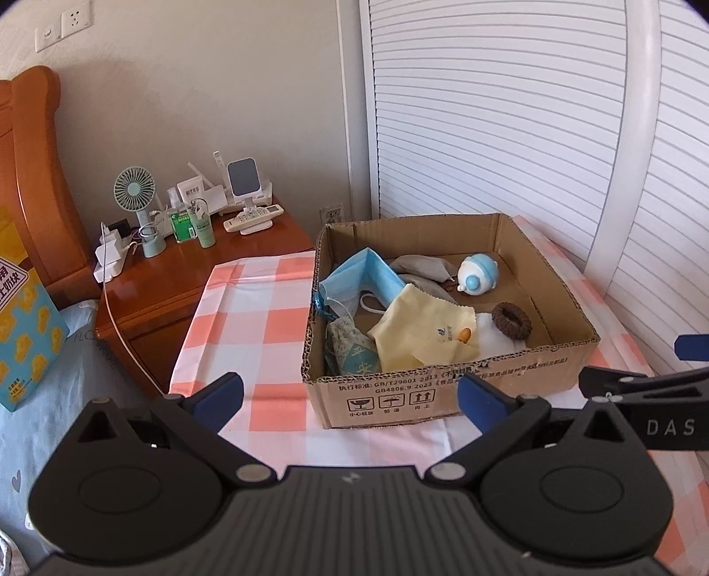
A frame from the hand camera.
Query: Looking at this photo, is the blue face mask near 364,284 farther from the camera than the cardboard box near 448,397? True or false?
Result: true
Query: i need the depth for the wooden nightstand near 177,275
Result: Roughly 23.5 in from the viewpoint.
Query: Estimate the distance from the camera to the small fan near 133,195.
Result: About 23.4 in.
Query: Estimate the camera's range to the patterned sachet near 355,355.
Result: Somewhere near 11.8 in.
